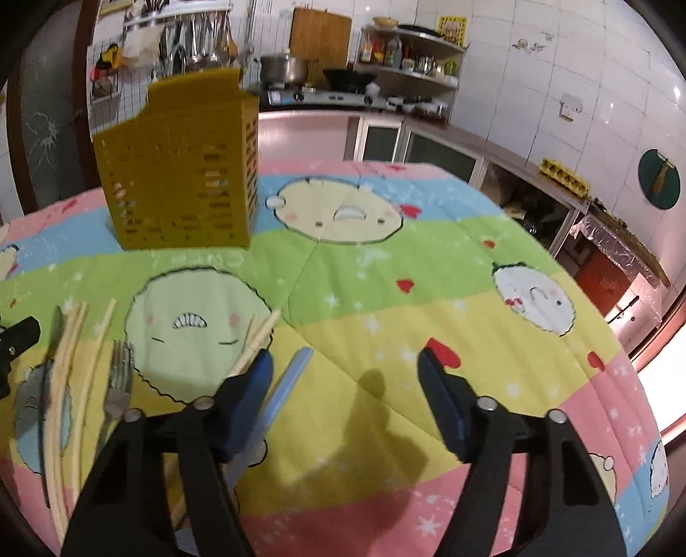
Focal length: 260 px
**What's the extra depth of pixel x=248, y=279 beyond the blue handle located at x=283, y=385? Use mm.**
66 mm

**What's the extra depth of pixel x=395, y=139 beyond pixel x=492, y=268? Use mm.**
1169 mm

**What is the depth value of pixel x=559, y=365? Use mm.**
154 mm

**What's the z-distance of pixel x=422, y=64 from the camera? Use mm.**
1299 mm

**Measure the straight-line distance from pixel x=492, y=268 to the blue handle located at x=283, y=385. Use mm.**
219 mm

